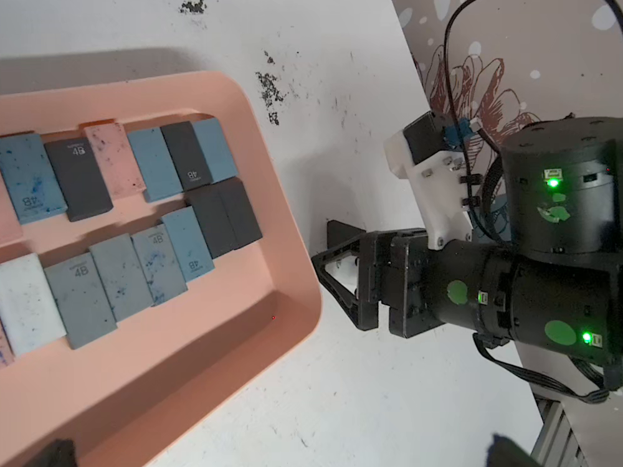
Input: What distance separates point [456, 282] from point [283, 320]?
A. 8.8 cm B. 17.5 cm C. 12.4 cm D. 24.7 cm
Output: C
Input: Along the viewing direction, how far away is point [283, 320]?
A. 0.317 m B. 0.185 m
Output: A
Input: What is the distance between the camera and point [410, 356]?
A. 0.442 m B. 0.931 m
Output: A
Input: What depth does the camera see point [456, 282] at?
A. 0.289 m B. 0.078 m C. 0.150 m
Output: A
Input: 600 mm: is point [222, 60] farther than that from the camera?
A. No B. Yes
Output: A
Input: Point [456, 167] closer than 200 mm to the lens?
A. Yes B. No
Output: B
